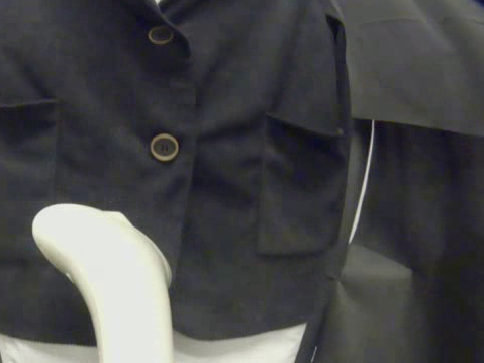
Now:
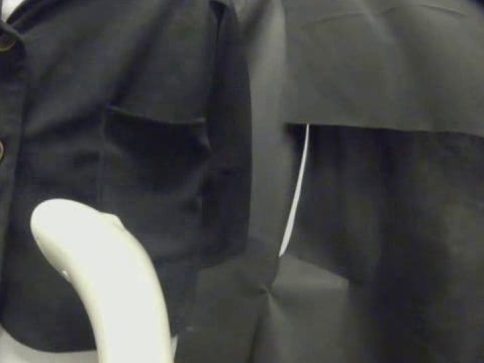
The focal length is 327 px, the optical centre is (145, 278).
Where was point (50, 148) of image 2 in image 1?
[220, 148]
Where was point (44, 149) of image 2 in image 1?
[216, 149]
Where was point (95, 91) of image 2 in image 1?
[255, 97]
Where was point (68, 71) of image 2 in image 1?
[228, 74]
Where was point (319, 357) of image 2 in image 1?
[383, 342]
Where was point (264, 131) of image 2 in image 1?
hidden
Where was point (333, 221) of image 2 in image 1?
[399, 214]
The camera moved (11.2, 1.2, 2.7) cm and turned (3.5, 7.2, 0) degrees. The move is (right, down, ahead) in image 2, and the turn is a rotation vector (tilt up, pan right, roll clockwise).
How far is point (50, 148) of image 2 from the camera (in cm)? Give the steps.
In image 1: (220, 148)
Lens distortion: too large to triangulate
Depth by eye ≈ 24.2 cm
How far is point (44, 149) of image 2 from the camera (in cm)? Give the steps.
In image 1: (216, 149)
Lens distortion: too large to triangulate
Depth by eye ≈ 24.1 cm
